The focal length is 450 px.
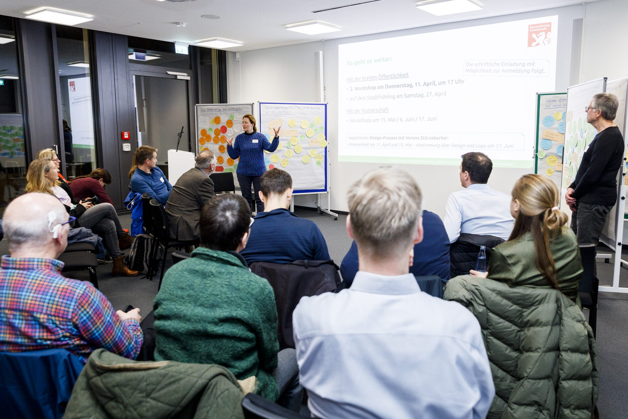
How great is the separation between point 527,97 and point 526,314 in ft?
15.0

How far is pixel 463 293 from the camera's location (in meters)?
1.55

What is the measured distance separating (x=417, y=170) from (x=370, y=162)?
0.79m

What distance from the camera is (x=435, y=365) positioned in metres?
0.87

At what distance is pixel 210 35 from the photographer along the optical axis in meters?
6.78

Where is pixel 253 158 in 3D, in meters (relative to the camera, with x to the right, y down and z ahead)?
(-0.84, -0.70, 6.21)

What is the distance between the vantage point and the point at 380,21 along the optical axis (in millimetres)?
5840

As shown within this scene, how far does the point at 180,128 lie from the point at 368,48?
3.61m

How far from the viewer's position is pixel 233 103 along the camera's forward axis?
26.2 ft

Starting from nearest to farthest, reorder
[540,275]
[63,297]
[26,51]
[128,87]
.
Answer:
[63,297] → [540,275] → [26,51] → [128,87]

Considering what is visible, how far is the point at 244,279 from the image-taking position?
128cm

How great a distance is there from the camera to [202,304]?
1.22 meters

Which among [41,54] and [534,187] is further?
[41,54]

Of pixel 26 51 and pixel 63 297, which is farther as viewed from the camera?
pixel 26 51

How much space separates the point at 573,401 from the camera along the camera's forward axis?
1.47m

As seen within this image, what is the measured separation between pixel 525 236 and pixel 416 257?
49 centimetres

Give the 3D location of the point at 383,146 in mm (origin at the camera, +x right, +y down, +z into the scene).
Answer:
(1000, -909, 6527)

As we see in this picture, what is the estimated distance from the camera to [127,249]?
5102 millimetres

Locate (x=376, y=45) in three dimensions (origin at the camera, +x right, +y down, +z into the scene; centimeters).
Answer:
(90, -234, 646)

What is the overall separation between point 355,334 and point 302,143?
20.2 feet

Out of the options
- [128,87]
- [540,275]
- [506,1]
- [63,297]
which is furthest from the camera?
[128,87]

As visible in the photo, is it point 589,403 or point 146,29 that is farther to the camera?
point 146,29

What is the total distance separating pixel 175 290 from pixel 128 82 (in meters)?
6.78
